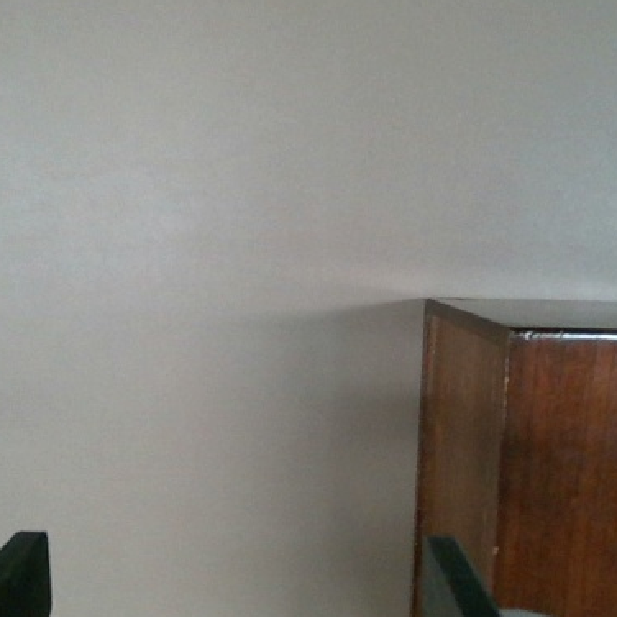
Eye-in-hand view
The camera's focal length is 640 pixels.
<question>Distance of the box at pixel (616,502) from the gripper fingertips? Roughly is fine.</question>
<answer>9 inches</answer>
